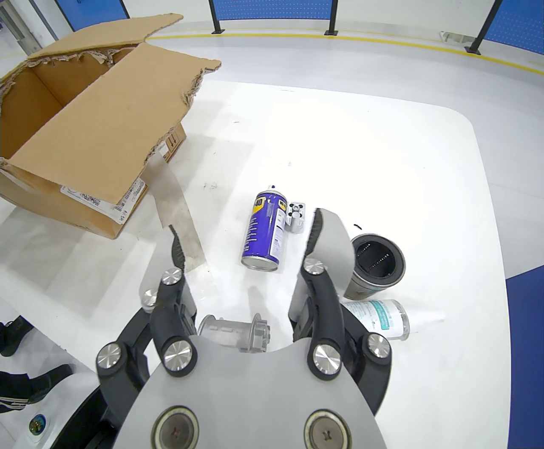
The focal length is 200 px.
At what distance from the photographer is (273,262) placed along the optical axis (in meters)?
0.224

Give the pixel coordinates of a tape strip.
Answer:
(178, 212)

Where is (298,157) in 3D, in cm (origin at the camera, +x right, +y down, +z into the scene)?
(6.2, -10.3, 34.7)

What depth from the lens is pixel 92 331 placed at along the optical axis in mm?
241

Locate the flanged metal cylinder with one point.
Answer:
(233, 333)

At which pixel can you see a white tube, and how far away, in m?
(377, 319), 0.184 m

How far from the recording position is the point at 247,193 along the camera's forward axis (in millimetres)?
320

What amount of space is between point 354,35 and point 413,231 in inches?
110.49

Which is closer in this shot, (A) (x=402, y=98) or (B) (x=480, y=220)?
(B) (x=480, y=220)

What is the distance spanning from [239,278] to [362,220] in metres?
0.182

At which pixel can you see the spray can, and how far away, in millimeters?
[264,231], 231 millimeters

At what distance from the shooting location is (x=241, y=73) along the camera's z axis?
1874 mm

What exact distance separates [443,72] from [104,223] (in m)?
2.601

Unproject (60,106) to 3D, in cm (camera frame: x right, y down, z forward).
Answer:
(-43.0, -24.3, 41.4)

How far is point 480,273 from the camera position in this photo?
0.227 meters

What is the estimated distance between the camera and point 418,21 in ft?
5.884

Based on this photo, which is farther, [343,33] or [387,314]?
[343,33]

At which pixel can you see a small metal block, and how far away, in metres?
[296, 217], 0.268 metres

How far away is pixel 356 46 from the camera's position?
195.4 cm

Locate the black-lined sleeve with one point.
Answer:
(375, 265)

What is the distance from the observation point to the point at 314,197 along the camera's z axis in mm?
303

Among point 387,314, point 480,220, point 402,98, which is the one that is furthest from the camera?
point 402,98

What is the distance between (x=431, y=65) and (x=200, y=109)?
2392 millimetres
